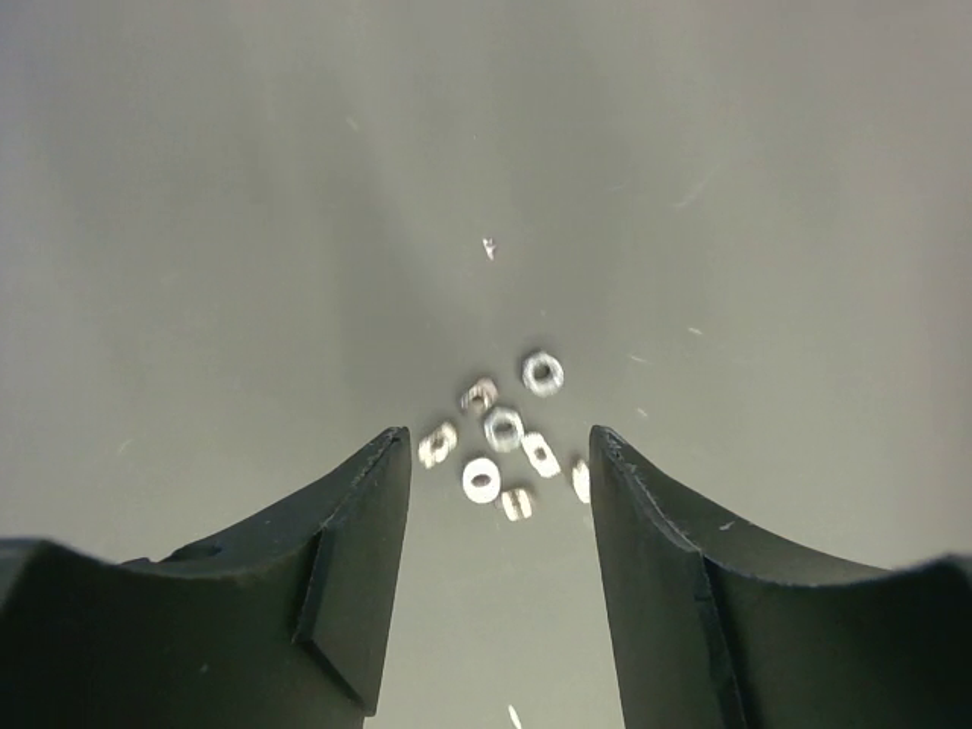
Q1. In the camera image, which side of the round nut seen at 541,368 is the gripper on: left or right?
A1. left

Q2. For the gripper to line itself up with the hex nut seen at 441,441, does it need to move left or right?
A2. left

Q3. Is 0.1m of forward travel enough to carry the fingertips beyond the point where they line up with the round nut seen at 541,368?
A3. yes

